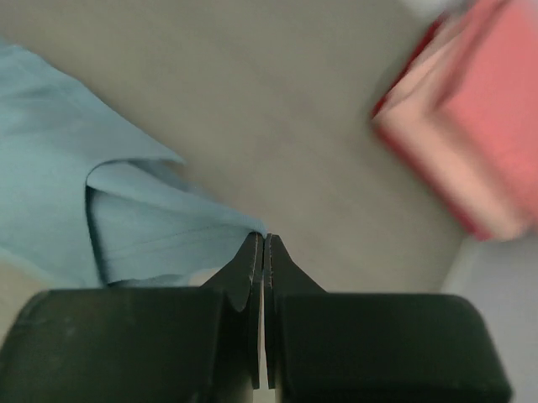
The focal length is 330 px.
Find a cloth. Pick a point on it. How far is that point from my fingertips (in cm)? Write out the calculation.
Where the fingertips would meet: at (264, 240), depth ≈ 14.9 cm
Cloth: at (96, 214), depth ≈ 26.4 cm
Ahead = object depth - fingertip depth = 26.4 - 14.9 = 11.5 cm
Right of the fingertips ≈ -13.7 cm
Down from the fingertips ≈ -0.7 cm
Straight-line distance = √(ahead² + right² + down²) = √(11.5² + (-13.7)² + (-0.7)²) = 17.9 cm
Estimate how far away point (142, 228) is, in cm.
27.6
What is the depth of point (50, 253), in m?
0.26
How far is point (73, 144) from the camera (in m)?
0.25
